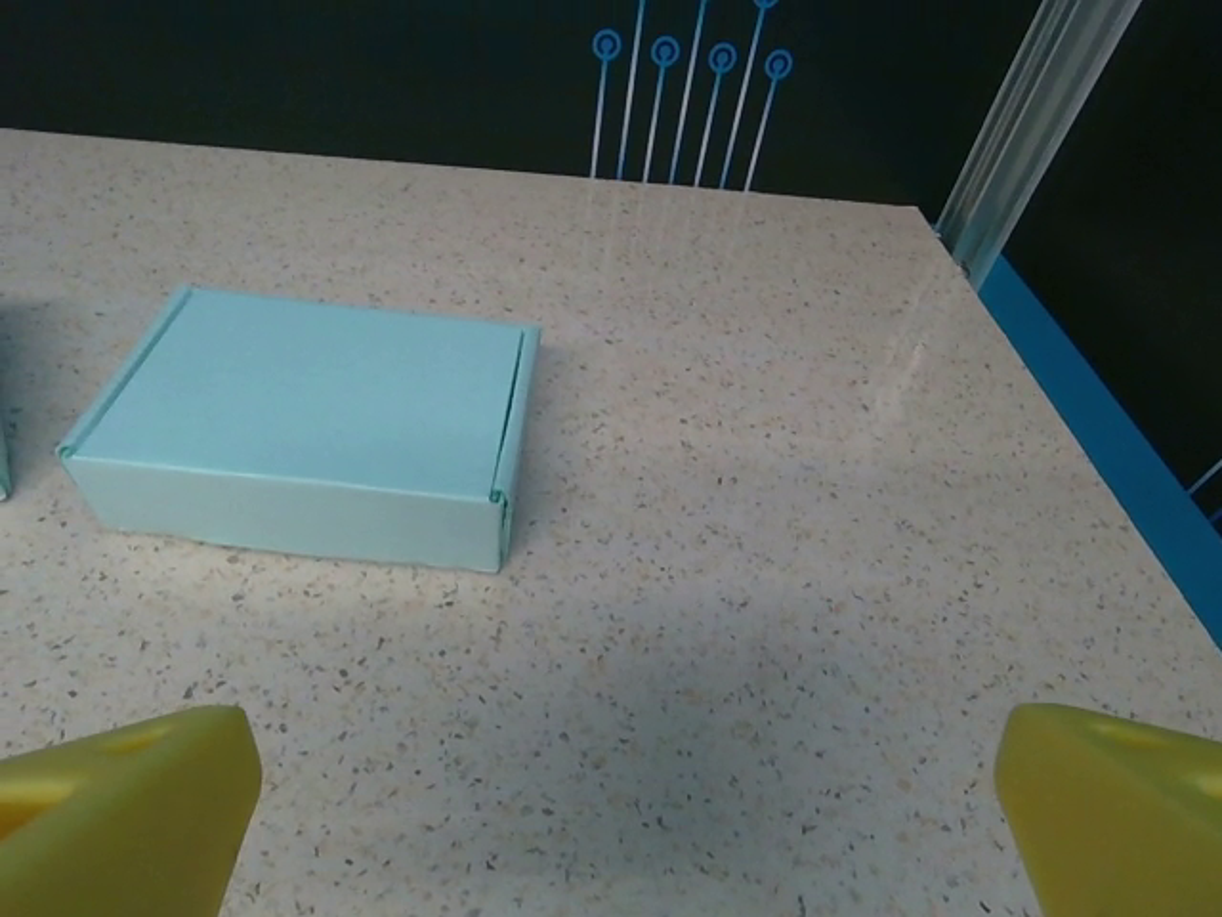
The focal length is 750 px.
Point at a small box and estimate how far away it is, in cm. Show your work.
Location: (273, 425)
Edges: (93, 403), (520, 452)
Size in the image = √((520 - 93)² + (452 - 403)²) = 430 px
Physical size ≈ 15.3 cm
Depth = focal length · physical size / size in the image = 750 · 15.3 / 430 = 26.7 cm
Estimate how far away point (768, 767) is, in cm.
24.8
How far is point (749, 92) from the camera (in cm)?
48.4
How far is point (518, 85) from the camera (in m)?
0.471
